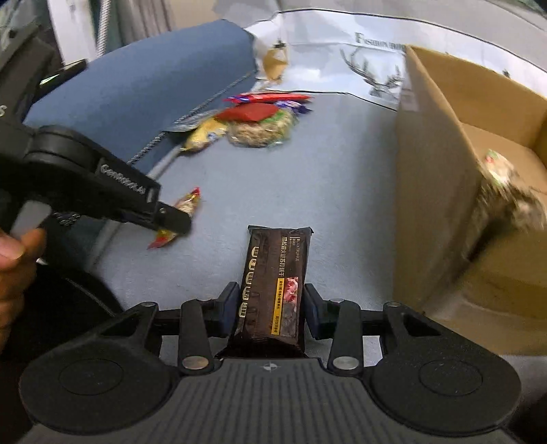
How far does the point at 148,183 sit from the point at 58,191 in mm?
54

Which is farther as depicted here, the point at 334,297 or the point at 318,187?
the point at 318,187

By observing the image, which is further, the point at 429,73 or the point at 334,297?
the point at 429,73

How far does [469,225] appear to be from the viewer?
0.241 feet

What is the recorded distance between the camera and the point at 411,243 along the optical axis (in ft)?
0.510

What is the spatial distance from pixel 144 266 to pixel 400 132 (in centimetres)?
31.5

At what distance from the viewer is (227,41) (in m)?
0.373

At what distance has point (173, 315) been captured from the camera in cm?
8.8

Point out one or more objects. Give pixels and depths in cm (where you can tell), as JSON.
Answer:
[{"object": "dark brown biscuit packet", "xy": [274, 273], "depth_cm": 14.2}, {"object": "blurred packet", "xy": [506, 191]}, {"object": "open cardboard box", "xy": [438, 191], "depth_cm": 11.2}]

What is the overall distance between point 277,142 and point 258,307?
237 millimetres

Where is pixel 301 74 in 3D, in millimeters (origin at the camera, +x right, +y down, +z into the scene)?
(69, -347, 498)

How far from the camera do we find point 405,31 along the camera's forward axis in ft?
1.239

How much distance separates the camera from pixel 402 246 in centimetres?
18.1

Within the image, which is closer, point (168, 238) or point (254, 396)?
point (254, 396)

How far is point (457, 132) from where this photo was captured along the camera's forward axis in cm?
8.5

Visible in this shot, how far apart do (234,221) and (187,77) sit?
0.241 metres

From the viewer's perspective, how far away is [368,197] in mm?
239

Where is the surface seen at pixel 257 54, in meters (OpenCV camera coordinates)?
(-0.029, -0.375, 0.456)
